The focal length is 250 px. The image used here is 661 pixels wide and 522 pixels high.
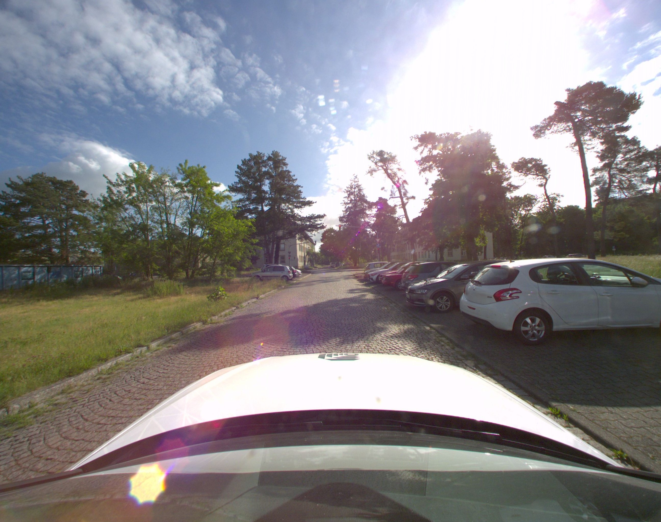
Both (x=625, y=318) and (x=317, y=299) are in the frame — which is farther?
(x=317, y=299)

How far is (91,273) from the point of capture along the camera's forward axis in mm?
19018

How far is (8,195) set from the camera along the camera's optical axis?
39.1 metres

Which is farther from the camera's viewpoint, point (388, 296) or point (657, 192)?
point (657, 192)

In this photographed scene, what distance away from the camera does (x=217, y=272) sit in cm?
2068

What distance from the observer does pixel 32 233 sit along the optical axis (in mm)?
41384

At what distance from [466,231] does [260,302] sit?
62.0 ft

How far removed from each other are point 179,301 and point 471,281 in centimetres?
1106

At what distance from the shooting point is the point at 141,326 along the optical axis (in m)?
6.05

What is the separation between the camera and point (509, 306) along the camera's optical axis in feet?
14.5

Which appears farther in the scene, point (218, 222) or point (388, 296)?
point (218, 222)

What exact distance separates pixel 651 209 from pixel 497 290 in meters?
60.5

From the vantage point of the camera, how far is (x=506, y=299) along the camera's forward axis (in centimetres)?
449

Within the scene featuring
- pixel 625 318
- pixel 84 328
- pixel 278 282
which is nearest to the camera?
pixel 625 318

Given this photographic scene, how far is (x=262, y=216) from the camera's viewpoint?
37.9m

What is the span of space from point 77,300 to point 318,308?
482 inches

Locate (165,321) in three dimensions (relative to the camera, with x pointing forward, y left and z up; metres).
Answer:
(6.41, 4.40, -1.59)

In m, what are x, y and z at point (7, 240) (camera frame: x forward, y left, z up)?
(36.84, 48.79, 2.72)

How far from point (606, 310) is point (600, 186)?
59441mm

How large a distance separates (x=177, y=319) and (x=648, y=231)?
121 m

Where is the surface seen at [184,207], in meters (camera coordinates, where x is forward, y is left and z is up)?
(23.90, 14.53, 4.93)

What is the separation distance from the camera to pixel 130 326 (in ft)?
18.0

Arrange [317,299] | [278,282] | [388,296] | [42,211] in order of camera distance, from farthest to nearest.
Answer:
[42,211]
[278,282]
[388,296]
[317,299]
